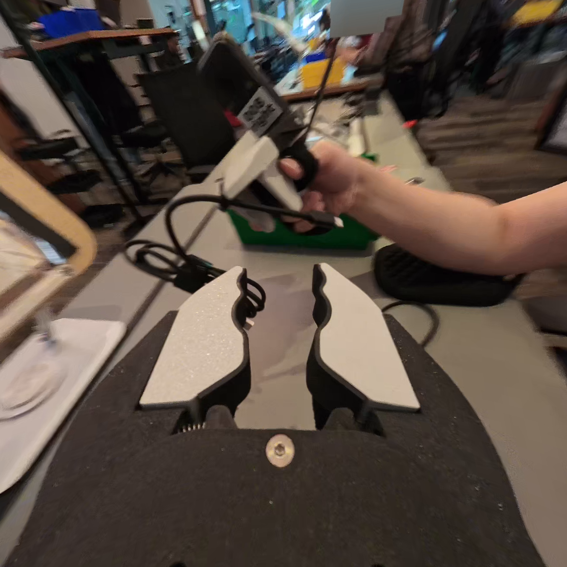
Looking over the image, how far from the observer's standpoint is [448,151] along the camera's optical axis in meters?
2.36

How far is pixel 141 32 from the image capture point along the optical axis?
74.69 inches

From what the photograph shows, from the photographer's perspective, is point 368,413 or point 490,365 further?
point 490,365

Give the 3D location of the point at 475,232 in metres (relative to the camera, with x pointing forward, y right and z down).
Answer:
(0.310, 0.250, -0.067)

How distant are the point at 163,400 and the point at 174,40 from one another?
434.8cm

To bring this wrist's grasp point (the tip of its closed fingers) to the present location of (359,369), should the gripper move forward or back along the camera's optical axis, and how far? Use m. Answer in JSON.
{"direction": "back", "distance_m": 0.073}

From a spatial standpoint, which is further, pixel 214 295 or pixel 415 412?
pixel 214 295

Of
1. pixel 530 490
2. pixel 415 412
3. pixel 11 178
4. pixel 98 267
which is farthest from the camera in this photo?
pixel 98 267

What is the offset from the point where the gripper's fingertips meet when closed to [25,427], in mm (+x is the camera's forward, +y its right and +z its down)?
(154, -322, 189)

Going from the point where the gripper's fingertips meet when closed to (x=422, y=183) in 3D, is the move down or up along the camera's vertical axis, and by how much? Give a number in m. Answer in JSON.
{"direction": "up", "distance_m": 0.244}

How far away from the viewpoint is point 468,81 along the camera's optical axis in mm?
3548

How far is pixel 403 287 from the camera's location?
0.36 metres

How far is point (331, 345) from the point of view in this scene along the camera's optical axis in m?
0.08

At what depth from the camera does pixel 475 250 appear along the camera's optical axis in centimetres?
31.9

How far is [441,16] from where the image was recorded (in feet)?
3.98

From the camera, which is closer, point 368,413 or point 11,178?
point 368,413

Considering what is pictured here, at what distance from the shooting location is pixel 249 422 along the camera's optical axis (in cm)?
27.5

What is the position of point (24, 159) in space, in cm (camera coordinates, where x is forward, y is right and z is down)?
(179.4, -195.4, -93.9)

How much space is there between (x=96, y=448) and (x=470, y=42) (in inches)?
186.30

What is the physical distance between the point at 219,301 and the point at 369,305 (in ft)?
0.20

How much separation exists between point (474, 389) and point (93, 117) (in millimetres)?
2791

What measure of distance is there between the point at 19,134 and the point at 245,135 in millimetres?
3071

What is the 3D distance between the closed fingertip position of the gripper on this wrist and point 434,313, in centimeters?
29.9

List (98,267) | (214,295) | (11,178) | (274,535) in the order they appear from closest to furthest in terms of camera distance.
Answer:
(274,535) < (214,295) < (11,178) < (98,267)

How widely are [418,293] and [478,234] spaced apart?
106 mm

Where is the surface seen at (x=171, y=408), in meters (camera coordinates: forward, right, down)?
(0.061, -0.029, 0.032)

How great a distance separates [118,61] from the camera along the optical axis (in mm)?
3511
